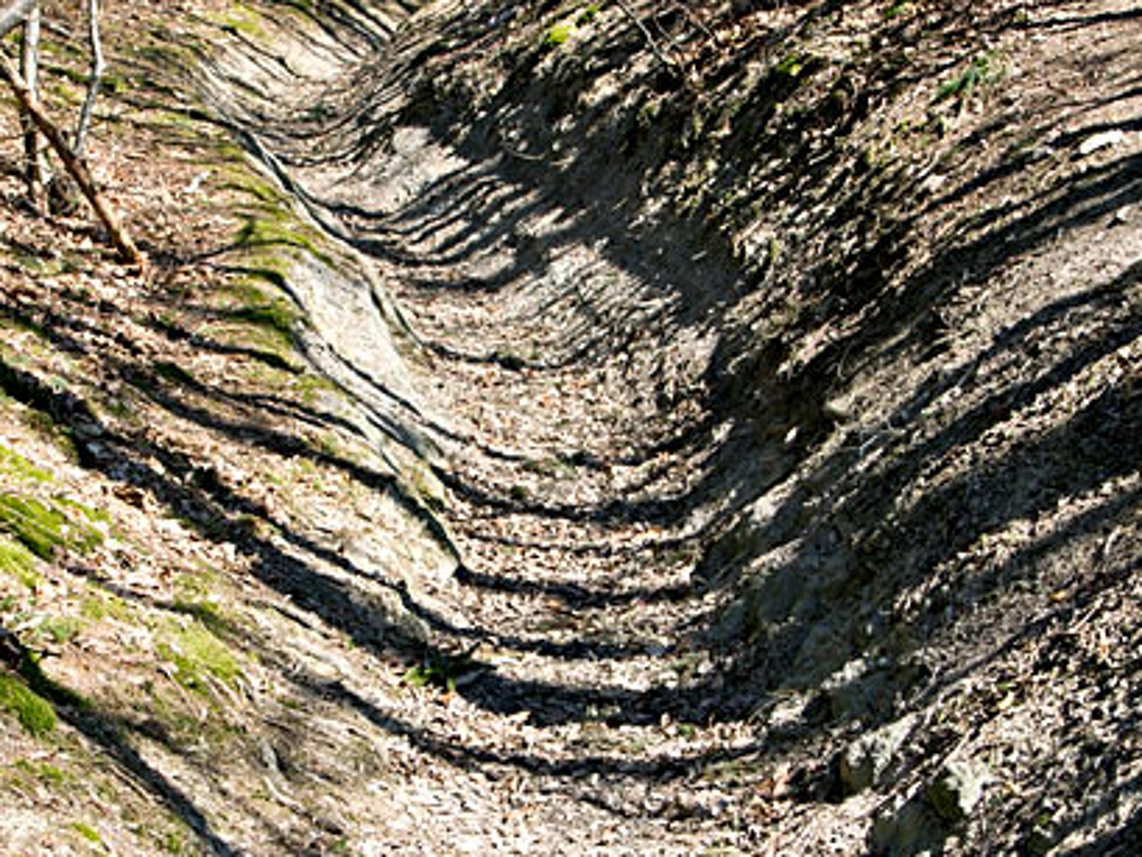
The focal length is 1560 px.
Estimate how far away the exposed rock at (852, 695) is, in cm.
667.2
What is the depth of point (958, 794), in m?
5.562
